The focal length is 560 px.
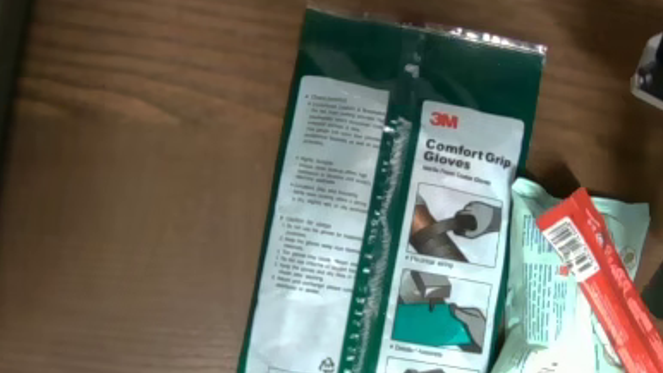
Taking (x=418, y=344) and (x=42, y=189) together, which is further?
(x=42, y=189)

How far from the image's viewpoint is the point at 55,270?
1.027ft

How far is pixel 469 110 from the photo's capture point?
12.26 inches

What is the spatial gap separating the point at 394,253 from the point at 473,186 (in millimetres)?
58

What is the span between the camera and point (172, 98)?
1.067 ft

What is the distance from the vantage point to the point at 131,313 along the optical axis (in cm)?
30.9

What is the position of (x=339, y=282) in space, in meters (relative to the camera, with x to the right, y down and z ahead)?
(0.005, 0.051, 0.295)

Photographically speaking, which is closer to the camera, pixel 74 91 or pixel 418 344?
pixel 418 344

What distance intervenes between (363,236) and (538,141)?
11.8 cm

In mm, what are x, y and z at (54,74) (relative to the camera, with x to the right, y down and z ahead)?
(-151, -61, 329)

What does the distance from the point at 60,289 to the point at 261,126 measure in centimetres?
13.8

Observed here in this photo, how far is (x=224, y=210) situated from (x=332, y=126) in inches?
2.97

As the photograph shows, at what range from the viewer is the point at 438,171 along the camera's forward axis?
0.304m

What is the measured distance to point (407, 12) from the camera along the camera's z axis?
0.331 m

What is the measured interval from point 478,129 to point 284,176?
0.363ft

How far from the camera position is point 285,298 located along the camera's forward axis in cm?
29.5

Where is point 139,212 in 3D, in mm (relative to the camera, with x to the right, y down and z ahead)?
(-103, 15, 317)

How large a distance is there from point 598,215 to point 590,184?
0.042 meters

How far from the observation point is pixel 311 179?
0.305 m

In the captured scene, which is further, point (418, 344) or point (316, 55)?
point (316, 55)

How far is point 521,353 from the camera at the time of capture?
0.274 meters
